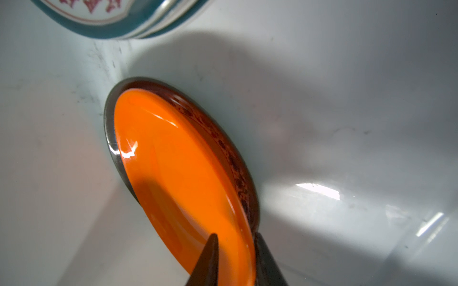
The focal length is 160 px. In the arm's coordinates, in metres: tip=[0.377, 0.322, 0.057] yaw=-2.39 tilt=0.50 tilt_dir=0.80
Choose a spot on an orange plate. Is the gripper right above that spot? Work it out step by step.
Orange plate: pixel (173, 173)
Spot straight below the gripper: (252, 202)
Offset right in the image ~ -0.065 m
Offset up in the image ~ 0.011 m
Image right, in the arm's axes = (cos(yaw), sin(yaw)) = (cos(-2.39), sin(-2.39)) = (-0.731, -0.683)
Image up, in the arm's axes = (-sin(yaw), cos(yaw)) = (0.683, -0.731)
Move = offset right * image right + offset up * image up = -0.065 * (-0.731, -0.683) + 0.011 * (0.683, -0.731) = (0.055, 0.036) m
New position = tip + move = (0.377, 0.322) + (0.055, 0.036) = (0.432, 0.358) m
Length of the move = sqrt(0.055**2 + 0.036**2) = 0.066 m
Lined up (within 0.02 m)? 0.066 >= 0.02, so no
